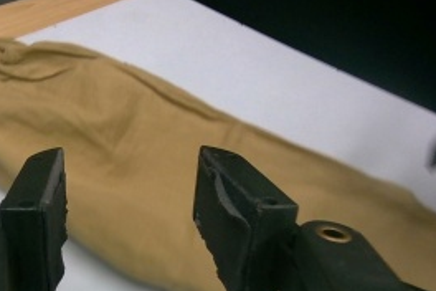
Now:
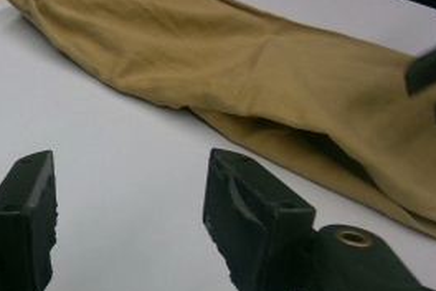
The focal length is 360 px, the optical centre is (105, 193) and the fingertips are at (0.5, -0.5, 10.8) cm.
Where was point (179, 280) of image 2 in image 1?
out of view
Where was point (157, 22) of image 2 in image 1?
[83, 136]
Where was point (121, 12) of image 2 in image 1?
[37, 124]
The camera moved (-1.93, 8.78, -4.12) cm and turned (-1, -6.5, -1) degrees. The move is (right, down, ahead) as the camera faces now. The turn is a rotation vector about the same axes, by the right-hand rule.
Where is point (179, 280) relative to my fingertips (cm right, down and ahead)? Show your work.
In image 1: out of view, so can't triangulate
Estimated depth ≈ 18.2 cm
Right of the camera = (x - centre x) * depth / focal length = (179 - 105) * 18.2 / 360 = 3.7 cm
Down from the camera = (y - centre y) * depth / focal length = (280 - 193) * 18.2 / 360 = 4.4 cm
Offset = (right, down, depth) - fingertips = (3.7, 4.4, 18.2) - (0.5, -0.5, 10.8) = (3.2, 4.9, 7.4) cm
Between the fingers? no
